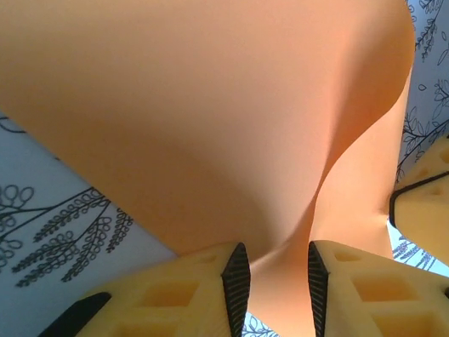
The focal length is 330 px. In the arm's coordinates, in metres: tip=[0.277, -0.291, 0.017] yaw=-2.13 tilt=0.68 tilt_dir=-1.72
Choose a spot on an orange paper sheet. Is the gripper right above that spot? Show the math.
Orange paper sheet: at (215, 73)
Going straight down, the gripper lands at: (267, 247)
Offset right in the picture ~ -0.014 m
Offset up in the picture ~ 0.050 m
Picture right, in the arm's axes = (cos(yaw), sin(yaw)) = (cos(-2.13), sin(-2.13)) = (-0.531, -0.848)
Picture up, in the arm's axes = (-sin(yaw), cos(yaw)) = (0.848, -0.531)
Move = offset right * picture right + offset up * picture up = -0.014 * (-0.531, -0.848) + 0.050 * (0.848, -0.531) = (0.050, -0.015) m
Goal = tip + move = (0.277, -0.291) + (0.050, -0.015) = (0.327, -0.306) m
Length of the move = sqrt(0.050**2 + (-0.015)**2) = 0.052 m
Lined up (within 0.02 m)? 0.052 >= 0.02, so no
